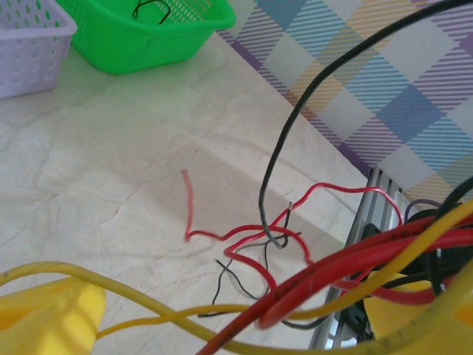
What's the remaining forward stroke to the green basket at x=120, y=44? -> The remaining forward travel before the fingers are even with the green basket at x=120, y=44 is 287 mm.
If the gripper moves 400 mm in the direction it points, is it still short of the white basket at x=37, y=29, or not? -> nope
how far left-right is the green basket at x=120, y=44 relative to the hand -> Seen from the wrist camera, the green basket at x=120, y=44 is offset from the fingertips by 124 mm to the left.
